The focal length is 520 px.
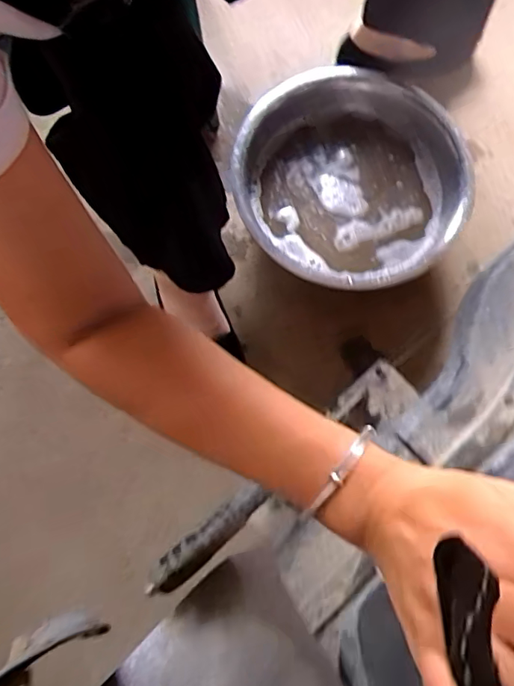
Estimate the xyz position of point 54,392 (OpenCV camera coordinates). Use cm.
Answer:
(-29.1, 7.1, 74.9)

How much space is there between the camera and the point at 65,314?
29.8cm

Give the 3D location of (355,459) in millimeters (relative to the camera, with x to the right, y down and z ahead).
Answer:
(52, 62, 277)

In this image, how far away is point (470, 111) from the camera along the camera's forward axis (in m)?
0.87

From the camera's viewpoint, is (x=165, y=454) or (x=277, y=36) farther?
(x=277, y=36)

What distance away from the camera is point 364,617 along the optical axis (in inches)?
16.32

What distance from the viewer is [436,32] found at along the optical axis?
26.39 inches

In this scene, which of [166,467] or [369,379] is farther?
[166,467]

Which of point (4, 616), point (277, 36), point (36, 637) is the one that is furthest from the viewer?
point (277, 36)

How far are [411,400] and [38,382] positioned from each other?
0.52 m

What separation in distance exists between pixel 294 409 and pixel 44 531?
0.75m

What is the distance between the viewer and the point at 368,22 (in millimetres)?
764

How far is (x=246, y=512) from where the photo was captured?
42.9 centimetres

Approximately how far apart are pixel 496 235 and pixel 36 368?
719 millimetres

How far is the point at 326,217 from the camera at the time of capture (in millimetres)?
781

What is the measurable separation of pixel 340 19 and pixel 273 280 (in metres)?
0.51

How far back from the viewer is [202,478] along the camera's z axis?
71.5cm

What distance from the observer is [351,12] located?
93.7 cm

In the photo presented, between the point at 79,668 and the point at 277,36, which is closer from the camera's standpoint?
the point at 79,668

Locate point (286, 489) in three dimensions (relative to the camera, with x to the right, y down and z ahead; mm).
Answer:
(17, 82, 292)

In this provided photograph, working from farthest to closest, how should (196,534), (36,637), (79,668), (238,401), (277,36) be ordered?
1. (277,36)
2. (79,668)
3. (36,637)
4. (196,534)
5. (238,401)

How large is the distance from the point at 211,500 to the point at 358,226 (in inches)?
17.51

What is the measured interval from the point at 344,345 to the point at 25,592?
2.086 ft
